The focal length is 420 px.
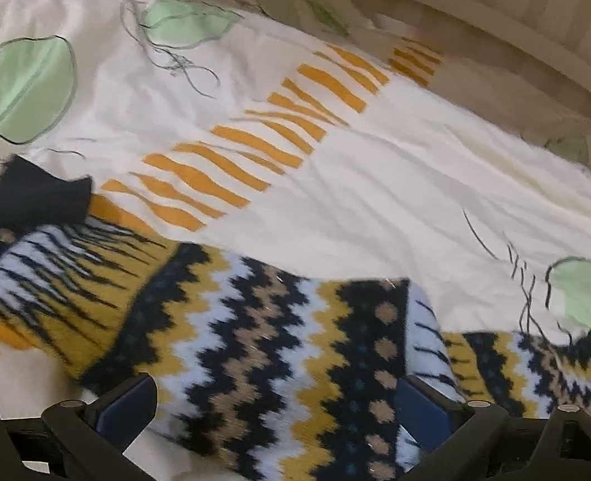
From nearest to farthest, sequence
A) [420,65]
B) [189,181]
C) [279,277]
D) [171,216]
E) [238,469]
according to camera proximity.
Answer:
[238,469], [279,277], [171,216], [189,181], [420,65]

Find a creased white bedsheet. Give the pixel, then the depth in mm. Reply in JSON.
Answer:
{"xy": [392, 181], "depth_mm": 385}

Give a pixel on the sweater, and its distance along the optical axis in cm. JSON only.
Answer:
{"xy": [270, 336], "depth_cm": 19.5}

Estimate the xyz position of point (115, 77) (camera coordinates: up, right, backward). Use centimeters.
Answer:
(18.3, -19.2, -39.7)

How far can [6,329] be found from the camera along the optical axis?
0.14m

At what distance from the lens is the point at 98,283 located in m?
0.19

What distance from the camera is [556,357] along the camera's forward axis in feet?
0.82

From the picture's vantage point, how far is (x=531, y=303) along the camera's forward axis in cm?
30.9

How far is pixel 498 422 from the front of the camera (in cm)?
8.2

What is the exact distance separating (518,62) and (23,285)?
1.15m

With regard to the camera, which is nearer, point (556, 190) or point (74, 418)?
point (74, 418)

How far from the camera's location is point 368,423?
0.570 feet

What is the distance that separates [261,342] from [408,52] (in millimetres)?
794

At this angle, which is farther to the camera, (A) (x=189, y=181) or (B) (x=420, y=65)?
(B) (x=420, y=65)

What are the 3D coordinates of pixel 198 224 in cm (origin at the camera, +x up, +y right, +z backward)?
(1.1, -6.3, -26.5)

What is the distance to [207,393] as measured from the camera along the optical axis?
0.541 feet

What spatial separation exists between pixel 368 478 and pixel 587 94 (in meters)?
1.13

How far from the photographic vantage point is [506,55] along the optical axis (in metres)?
0.91

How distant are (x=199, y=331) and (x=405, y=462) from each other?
11.2 cm
